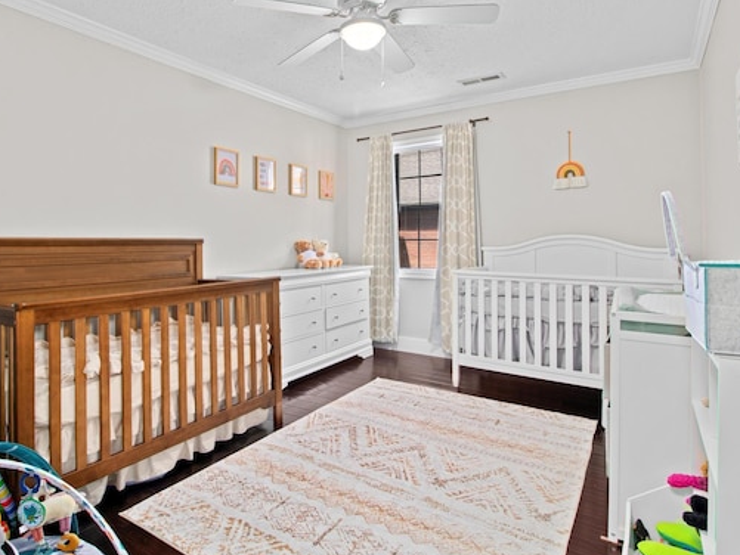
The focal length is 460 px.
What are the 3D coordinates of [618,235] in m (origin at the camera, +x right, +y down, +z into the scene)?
(1.86, -0.32, 3.64)

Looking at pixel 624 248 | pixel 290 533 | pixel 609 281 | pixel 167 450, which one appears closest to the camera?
pixel 290 533

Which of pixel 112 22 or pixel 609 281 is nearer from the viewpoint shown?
pixel 112 22

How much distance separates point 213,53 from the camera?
117 inches

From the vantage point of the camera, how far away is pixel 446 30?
275 centimetres

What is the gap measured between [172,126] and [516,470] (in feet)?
9.51

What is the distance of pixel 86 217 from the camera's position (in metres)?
2.54

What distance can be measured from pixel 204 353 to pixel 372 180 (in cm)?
273

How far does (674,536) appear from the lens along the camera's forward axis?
1.43m

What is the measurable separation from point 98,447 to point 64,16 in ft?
7.43

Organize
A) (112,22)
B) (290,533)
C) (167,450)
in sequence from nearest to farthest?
(290,533)
(167,450)
(112,22)

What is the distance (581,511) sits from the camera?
6.37 ft

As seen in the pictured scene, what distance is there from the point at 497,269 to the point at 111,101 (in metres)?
3.17

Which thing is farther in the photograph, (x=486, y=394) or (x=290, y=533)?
(x=486, y=394)

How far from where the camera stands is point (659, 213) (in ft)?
11.5

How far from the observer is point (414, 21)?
220 cm

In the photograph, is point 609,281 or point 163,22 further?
point 609,281

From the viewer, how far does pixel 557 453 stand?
243 cm

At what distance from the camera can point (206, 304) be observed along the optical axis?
8.10ft

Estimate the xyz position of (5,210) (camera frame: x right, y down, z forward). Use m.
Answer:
(-1.86, -0.34, 2.19)

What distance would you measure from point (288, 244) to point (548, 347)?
7.47 feet

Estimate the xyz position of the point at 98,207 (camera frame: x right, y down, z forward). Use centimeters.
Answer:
(-161, -42, 259)

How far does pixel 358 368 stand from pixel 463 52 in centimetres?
256
